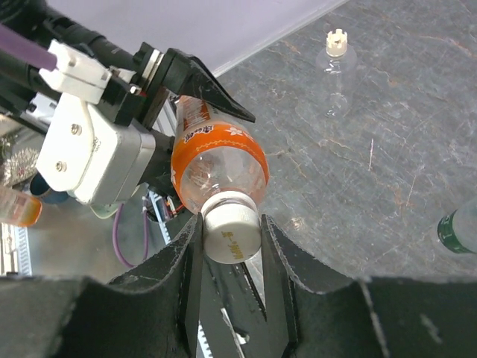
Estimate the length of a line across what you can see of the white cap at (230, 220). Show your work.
Real size ≈ 3.6 cm
Opposite edges: (229, 191), (233, 263)
Size in the image = sqrt((233 - 229)^2 + (263 - 191)^2) = 72 px
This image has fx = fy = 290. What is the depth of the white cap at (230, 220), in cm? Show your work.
Depth = focal length * real size / size in the image = 290 * 3.6 / 72 = 14.5 cm
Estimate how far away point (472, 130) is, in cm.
52.4
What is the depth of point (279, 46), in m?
0.719
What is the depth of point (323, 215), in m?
0.545
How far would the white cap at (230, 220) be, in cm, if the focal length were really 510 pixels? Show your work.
Depth = focal length * real size / size in the image = 510 * 3.6 / 72 = 25.5 cm
